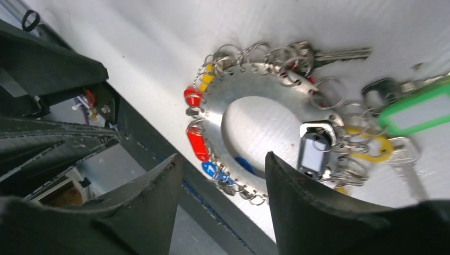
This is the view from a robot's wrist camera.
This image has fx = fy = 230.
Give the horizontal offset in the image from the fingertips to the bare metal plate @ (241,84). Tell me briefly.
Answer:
1.5 centimetres right.
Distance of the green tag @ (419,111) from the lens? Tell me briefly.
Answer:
12.8 centimetres.
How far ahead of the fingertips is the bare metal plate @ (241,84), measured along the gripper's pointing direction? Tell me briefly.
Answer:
7.2 centimetres in the pointing direction.
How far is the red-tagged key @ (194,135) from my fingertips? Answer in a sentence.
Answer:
The gap is 11.8 centimetres.
